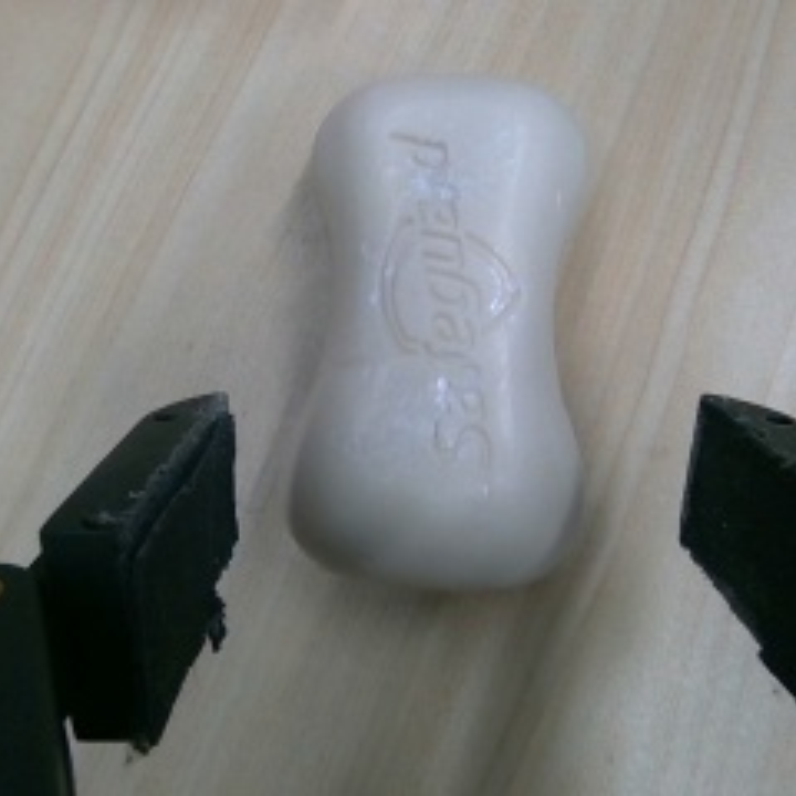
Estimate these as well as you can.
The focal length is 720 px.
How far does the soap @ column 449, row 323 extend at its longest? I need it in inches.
3.5 inches

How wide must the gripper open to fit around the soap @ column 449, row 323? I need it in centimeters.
4.1 centimeters

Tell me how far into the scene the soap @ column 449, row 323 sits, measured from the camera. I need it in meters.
0.116 meters

